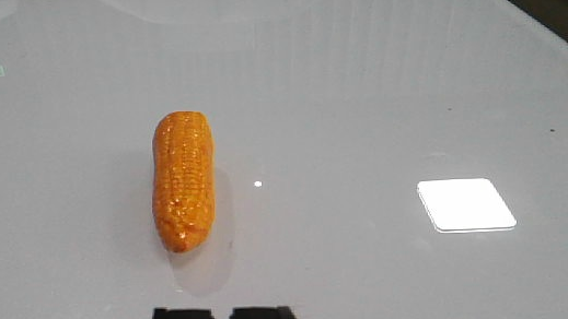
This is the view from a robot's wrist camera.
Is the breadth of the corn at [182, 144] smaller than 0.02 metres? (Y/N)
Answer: N
